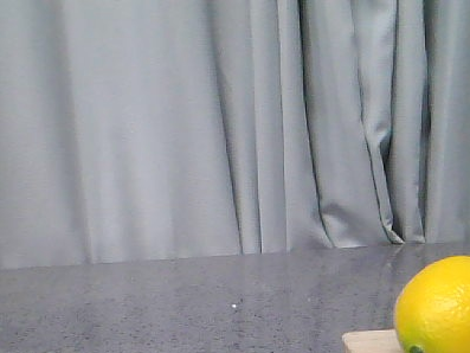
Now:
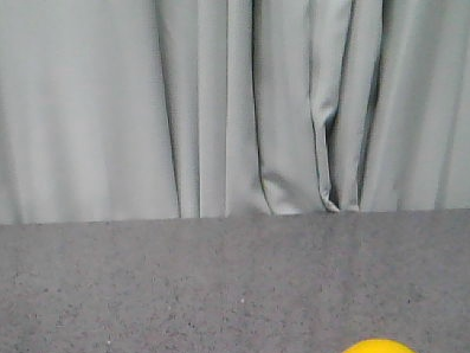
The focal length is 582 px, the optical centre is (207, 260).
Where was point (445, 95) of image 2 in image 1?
out of view
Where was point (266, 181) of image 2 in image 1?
[326, 216]
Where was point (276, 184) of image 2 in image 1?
[336, 217]
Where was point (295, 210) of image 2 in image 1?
[357, 243]
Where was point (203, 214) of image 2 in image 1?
[264, 250]
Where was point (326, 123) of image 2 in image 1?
[381, 147]
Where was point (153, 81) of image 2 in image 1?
[213, 120]
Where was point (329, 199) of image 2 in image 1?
[392, 229]
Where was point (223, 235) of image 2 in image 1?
[286, 261]
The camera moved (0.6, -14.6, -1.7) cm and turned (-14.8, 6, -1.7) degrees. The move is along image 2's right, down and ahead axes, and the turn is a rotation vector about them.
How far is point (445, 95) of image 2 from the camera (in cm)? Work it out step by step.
Same point in image 1: out of view, so can't triangulate
Estimated depth ≈ 72.1 cm
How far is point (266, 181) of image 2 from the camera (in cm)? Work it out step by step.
Same point in image 1: (326, 216)
Lens distortion: small
Without the rotation = (326, 216) rotated by (14.8, -6, 1.7) degrees = (272, 63)
Parallax in y = 63 − 181 = -118 px
Pixels from centre = 63 − 260 = -197 px
Depth = (focal length × move down − pixels from centre × move ahead) ÷ parallax = (582 × (-14.6) − (-197) × (-1.7)) ÷ (-118) = (-8497.2 − 334.9) ÷ (-118) = -8832.1 ÷ (-118) = 74.8 cm
